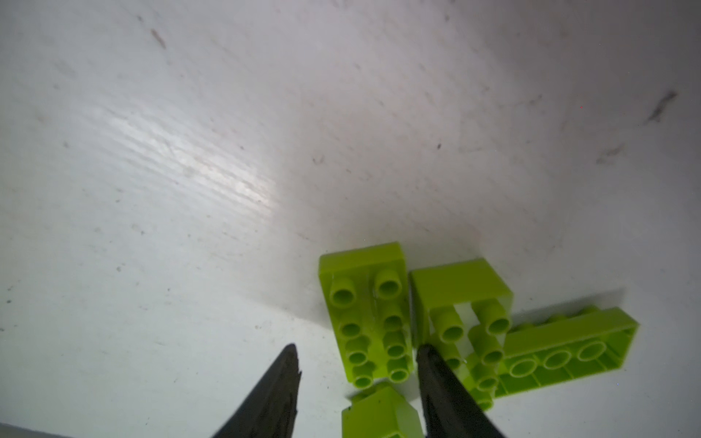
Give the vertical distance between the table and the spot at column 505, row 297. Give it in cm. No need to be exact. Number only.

2

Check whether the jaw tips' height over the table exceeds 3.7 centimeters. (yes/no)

No.

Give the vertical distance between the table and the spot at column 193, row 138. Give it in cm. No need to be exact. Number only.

0

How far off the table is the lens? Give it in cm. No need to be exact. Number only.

8

